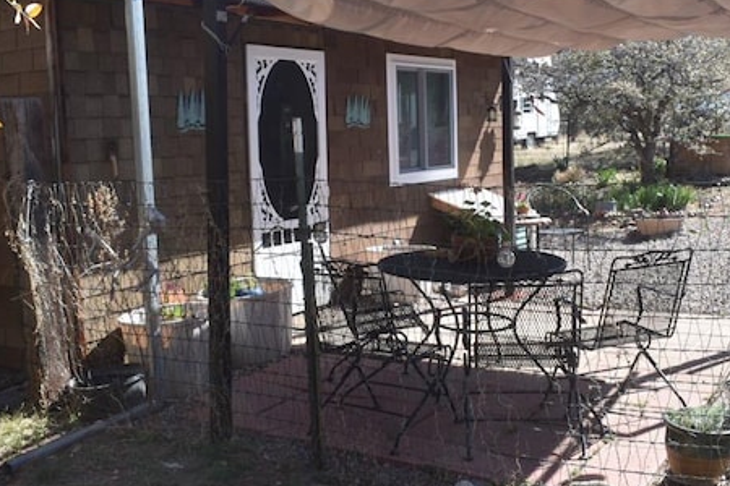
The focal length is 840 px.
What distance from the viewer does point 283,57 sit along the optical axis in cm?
677

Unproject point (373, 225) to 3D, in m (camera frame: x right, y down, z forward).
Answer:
(0.09, -0.16, 8.03)

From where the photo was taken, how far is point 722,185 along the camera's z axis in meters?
16.0

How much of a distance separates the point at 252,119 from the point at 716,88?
456 inches

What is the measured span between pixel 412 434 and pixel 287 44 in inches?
143

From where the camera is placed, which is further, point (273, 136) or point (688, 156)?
point (688, 156)

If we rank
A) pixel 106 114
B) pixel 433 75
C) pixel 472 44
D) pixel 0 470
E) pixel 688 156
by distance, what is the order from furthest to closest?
pixel 688 156 > pixel 433 75 > pixel 472 44 > pixel 106 114 > pixel 0 470

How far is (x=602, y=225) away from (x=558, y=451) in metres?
9.47

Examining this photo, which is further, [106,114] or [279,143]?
[279,143]

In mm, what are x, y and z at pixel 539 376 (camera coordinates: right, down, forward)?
(1090, 835, 5233)

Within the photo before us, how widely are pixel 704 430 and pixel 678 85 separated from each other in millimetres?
12785

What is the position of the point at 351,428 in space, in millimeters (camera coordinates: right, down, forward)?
(-73, 1007, 4592)

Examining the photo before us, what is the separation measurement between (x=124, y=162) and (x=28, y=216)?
41.8 inches

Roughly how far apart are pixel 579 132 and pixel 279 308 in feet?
61.5

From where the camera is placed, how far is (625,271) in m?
4.39

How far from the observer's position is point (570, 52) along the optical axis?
53.9 feet

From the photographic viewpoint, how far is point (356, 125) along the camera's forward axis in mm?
7627

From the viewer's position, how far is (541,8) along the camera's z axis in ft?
16.9

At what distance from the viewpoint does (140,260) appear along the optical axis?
5255mm

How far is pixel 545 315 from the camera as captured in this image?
445cm

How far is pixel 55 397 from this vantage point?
4.95m

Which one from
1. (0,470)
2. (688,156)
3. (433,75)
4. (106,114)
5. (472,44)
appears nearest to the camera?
(0,470)

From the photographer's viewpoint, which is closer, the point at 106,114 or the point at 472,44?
the point at 106,114
